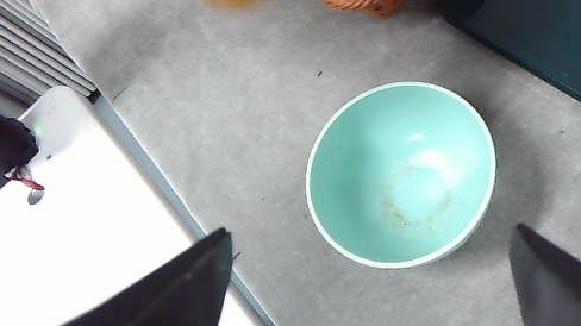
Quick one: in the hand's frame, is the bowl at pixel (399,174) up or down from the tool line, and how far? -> 10.4 cm down
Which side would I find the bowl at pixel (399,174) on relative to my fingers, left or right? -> right
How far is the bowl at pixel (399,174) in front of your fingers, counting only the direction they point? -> 23.5 cm
